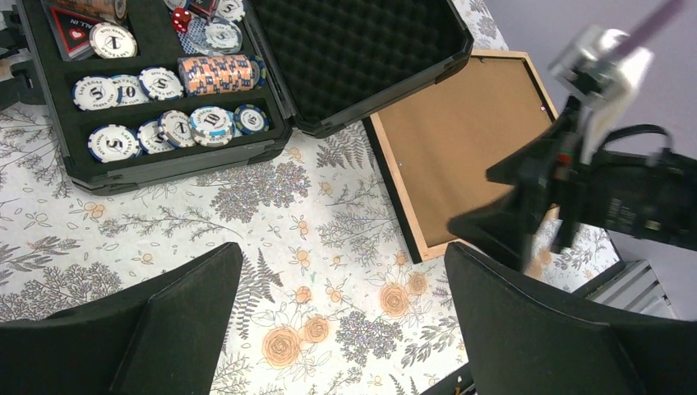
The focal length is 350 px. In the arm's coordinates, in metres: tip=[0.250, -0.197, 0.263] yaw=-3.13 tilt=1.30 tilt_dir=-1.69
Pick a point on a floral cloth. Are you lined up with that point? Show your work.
Floral cloth: at (344, 328)
Spot straight below the gripper: (246, 305)
Offset right in the picture ≈ 0.111 m
Offset up in the picture ≈ -0.020 m
Picture right, in the arm's axes = (cos(yaw), sin(yaw)) = (cos(-3.13), sin(-3.13)) = (-1.000, -0.012)
Picture up, in the arm's axes = (-sin(yaw), cos(yaw)) = (0.012, -1.000)
Move = offset right × picture right + offset up × picture up = 0.111 × (-1.000, -0.012) + (-0.020) × (0.012, -1.000) = (-0.111, 0.019) m
New position = tip + move = (0.250, -0.197) + (-0.111, 0.019) = (0.139, -0.178) m
Length of the move = √((-0.111)² + 0.019²) = 0.113 m
Lined up (within 0.02 m)? 0.113 ≥ 0.02, so no
